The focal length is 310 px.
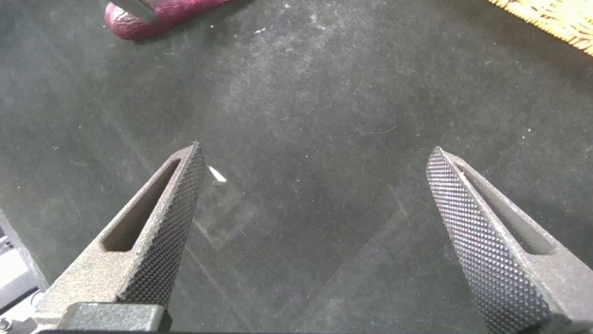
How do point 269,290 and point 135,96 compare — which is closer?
point 269,290

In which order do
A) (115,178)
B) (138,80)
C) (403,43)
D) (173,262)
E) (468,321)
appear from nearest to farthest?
(173,262) → (468,321) → (403,43) → (115,178) → (138,80)

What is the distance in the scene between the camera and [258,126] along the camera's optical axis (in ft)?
0.923

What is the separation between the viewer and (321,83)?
0.916ft

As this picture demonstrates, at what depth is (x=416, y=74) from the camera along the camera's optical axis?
0.866 ft

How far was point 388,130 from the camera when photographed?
0.257m

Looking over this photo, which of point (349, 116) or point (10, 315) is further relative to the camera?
point (10, 315)

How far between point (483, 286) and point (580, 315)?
0.027 m

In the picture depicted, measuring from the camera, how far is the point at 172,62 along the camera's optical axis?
317mm

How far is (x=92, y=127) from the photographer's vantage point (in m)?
0.316

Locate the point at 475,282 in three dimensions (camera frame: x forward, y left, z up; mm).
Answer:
(98, -57, -37)

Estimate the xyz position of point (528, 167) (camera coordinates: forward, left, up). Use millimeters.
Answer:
(229, -172, 0)

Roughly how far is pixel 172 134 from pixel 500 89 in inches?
11.36

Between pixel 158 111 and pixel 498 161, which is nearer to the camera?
pixel 498 161

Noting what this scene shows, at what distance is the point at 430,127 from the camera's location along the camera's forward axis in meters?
0.250

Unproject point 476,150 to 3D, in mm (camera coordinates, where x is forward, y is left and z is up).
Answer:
(239, -139, 13)

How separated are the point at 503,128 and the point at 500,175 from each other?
3.7cm

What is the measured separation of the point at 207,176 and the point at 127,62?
166 mm

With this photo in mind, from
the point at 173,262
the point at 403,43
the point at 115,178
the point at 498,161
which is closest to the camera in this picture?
the point at 173,262

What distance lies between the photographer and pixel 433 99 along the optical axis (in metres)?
0.256

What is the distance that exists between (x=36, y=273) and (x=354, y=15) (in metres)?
0.398

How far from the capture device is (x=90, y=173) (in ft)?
0.997

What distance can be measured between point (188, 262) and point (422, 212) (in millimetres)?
197
